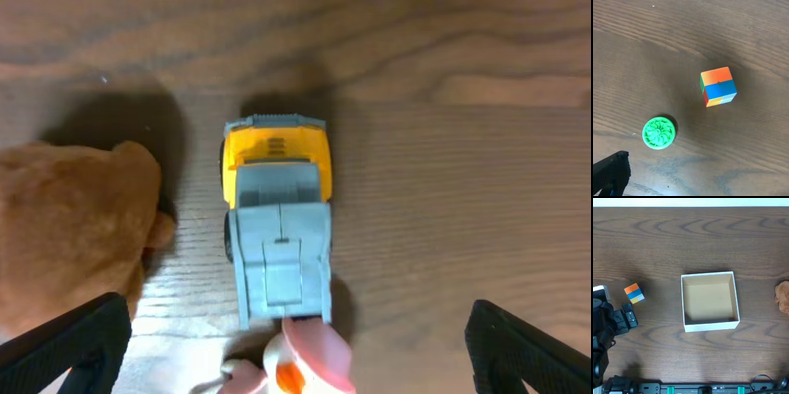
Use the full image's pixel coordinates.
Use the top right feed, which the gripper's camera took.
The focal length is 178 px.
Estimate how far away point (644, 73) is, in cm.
33.3
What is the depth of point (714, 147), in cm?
30.9
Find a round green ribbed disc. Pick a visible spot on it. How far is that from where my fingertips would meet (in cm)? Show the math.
Where the fingertips would meet: at (709, 160), depth ≈ 9.5 cm
Round green ribbed disc: at (658, 132), depth ≈ 28.2 cm
Ahead = object depth - fingertip depth = 28.2 - 9.5 = 18.7 cm
Right of the fingertips ≈ -8.4 cm
Down from the fingertips ≈ 2.1 cm
Distance = √(ahead² + right² + down²) = √(18.7² + (-8.4)² + 2.1²) = 20.6 cm
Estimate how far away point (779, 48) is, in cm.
38.6
